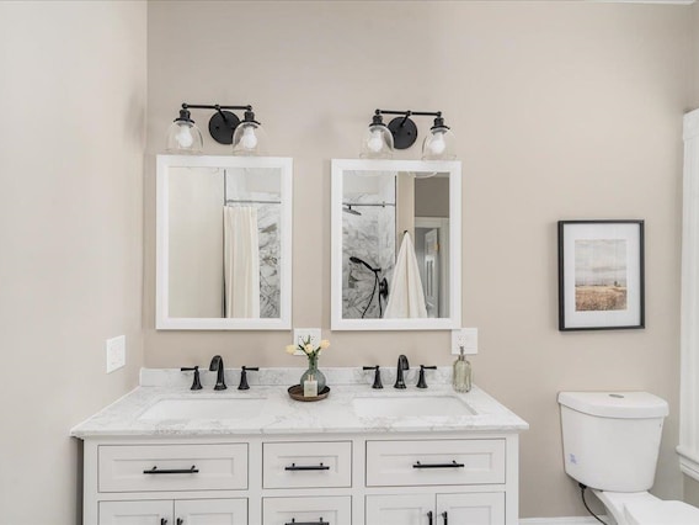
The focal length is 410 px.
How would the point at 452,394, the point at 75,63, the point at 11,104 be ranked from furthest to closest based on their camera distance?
the point at 452,394, the point at 75,63, the point at 11,104

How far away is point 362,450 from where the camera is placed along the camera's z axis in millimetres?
1449

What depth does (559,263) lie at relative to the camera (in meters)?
2.03

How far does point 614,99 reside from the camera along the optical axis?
2.08 meters

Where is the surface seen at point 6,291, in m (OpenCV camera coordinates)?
(-0.90, 0.08, 1.05)

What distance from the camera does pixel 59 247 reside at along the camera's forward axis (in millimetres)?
1272

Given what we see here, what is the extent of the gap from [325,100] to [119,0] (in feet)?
3.06

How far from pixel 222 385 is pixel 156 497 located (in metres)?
0.53

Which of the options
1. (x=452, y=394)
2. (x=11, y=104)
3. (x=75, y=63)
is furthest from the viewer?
(x=452, y=394)

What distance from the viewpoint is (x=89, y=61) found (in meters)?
1.44

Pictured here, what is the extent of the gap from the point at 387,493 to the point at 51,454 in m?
1.09

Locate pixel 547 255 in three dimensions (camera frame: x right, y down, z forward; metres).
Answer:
(0.97, -0.03, 2.04)

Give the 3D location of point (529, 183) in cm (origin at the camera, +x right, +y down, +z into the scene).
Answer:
(88, -39, 204)

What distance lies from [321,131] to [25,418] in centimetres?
157

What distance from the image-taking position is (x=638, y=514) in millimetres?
1675

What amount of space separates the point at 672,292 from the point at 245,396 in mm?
2132

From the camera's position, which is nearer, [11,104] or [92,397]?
[11,104]

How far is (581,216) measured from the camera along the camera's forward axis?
2056mm

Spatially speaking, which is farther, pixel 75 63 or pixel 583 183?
pixel 583 183

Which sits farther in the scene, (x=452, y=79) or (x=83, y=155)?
(x=452, y=79)

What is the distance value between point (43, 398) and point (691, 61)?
312cm

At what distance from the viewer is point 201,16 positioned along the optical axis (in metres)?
1.94

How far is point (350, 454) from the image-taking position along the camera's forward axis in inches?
56.9
